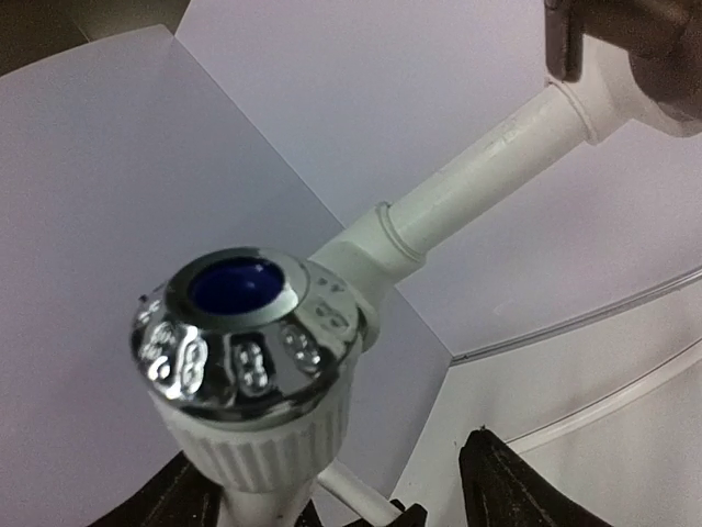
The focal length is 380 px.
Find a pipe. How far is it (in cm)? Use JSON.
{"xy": [546, 129], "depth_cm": 11.7}
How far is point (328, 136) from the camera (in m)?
0.63
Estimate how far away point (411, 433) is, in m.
0.64
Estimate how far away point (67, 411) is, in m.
0.35
